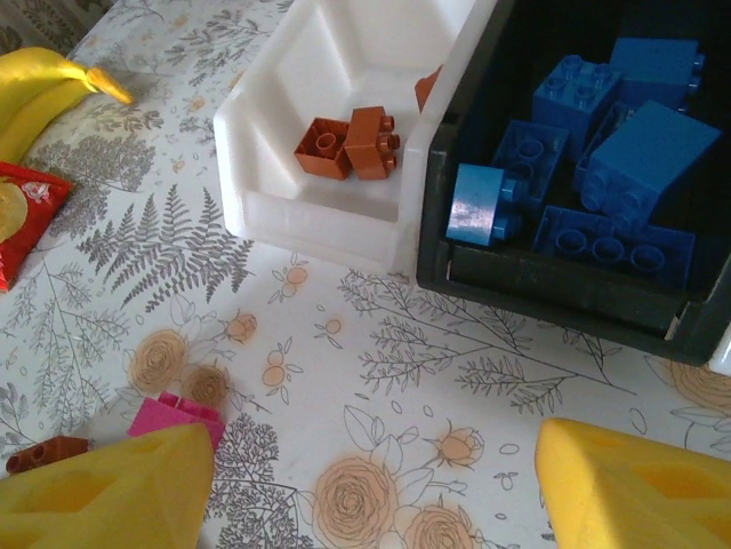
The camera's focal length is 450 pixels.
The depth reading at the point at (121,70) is 44.1 cm.
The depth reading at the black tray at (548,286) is 18.6 cm.
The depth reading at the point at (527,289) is 19.1 cm.
